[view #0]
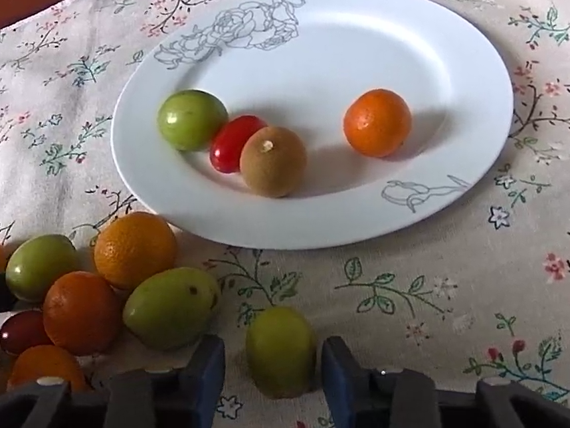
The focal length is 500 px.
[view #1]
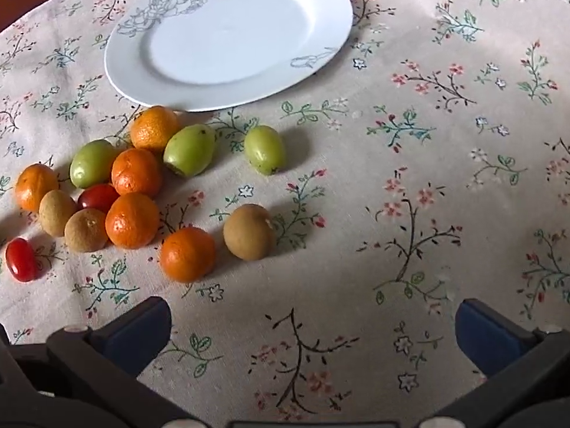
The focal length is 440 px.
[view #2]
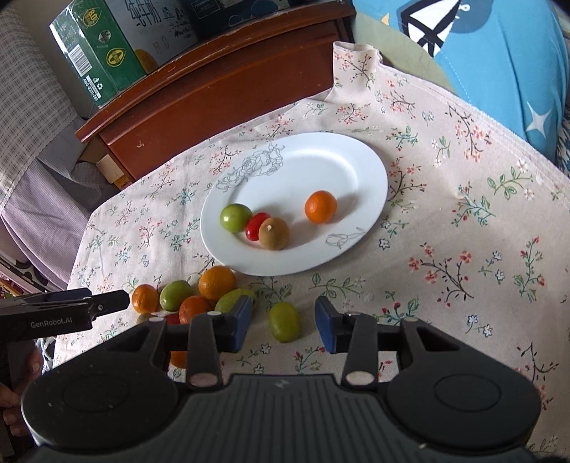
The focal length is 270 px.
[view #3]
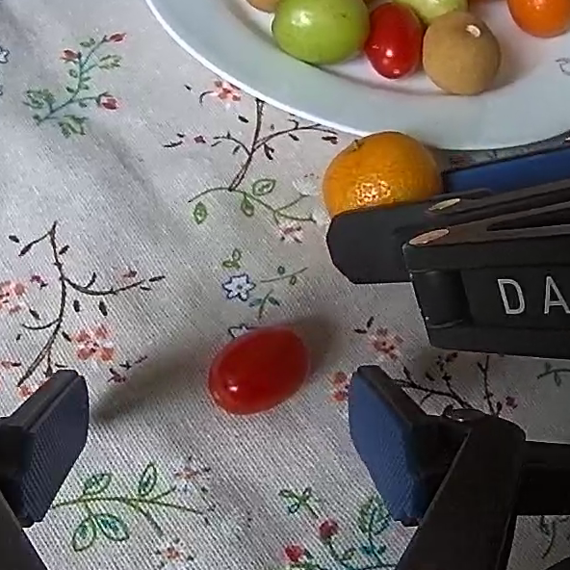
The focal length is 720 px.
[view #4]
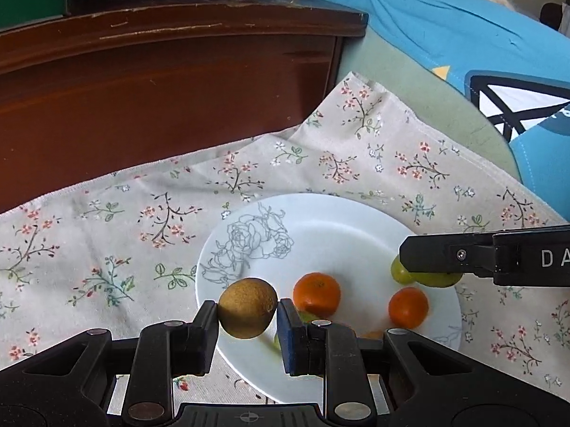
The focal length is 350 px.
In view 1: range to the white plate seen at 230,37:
13.1 in
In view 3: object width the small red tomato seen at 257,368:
1.1 in
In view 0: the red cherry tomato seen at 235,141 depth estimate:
8.4 in
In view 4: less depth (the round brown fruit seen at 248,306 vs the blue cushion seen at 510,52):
the round brown fruit
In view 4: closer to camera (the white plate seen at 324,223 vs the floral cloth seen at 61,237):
the floral cloth
